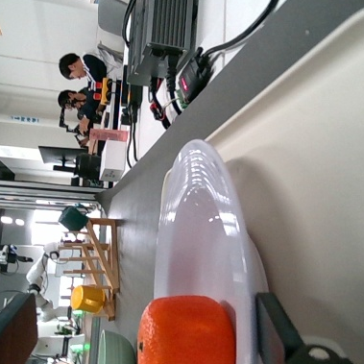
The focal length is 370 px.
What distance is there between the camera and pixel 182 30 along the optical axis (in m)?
0.465

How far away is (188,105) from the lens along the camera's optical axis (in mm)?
434

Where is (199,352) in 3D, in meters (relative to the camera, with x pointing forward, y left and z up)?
(0.220, -0.010, -0.100)

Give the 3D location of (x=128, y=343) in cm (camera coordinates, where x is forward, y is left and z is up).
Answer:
(62.3, 9.1, -27.1)

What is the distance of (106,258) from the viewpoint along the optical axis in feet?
3.817

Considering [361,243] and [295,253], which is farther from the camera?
[295,253]

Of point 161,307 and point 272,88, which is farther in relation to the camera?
point 161,307

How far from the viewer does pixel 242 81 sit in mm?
287

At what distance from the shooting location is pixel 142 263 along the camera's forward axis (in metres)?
0.633

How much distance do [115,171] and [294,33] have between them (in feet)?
3.247

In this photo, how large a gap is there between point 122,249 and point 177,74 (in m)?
0.555

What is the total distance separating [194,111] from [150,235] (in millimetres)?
250

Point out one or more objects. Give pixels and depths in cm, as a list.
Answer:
- orange (184, 349): 21.8 cm

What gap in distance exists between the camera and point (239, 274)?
168 millimetres

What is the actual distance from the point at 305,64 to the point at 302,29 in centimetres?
4.4

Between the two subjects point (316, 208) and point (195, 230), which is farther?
point (195, 230)

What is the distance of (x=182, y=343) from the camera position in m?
0.219

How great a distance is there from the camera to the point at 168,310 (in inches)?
9.15
